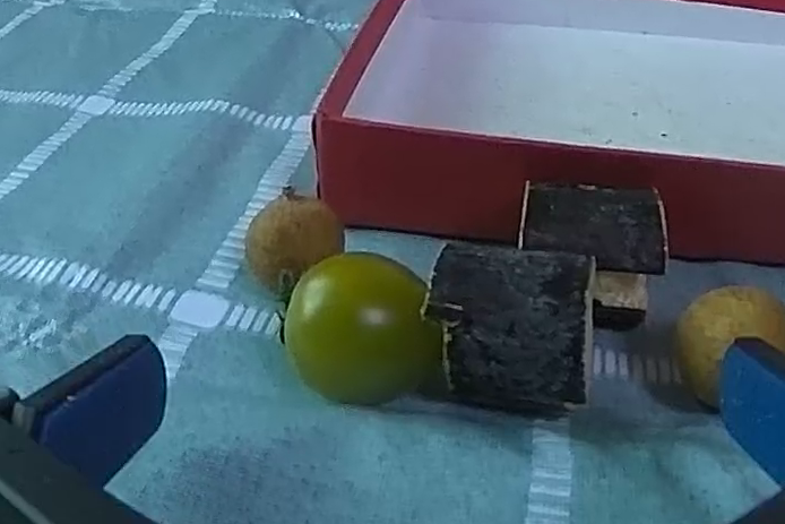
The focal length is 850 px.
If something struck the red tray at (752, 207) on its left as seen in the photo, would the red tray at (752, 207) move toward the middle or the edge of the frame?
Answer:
the edge
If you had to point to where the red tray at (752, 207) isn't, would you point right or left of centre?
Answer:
left
